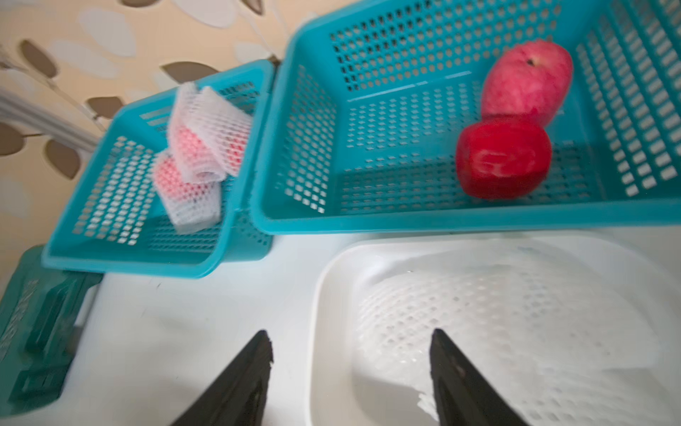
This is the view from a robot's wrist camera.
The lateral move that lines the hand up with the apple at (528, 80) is sixteen centimetres to the right.
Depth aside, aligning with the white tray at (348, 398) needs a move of zero centimetres to the right and sixteen centimetres down.
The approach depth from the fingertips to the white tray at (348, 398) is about six centimetres.
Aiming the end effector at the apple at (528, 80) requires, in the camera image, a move up.
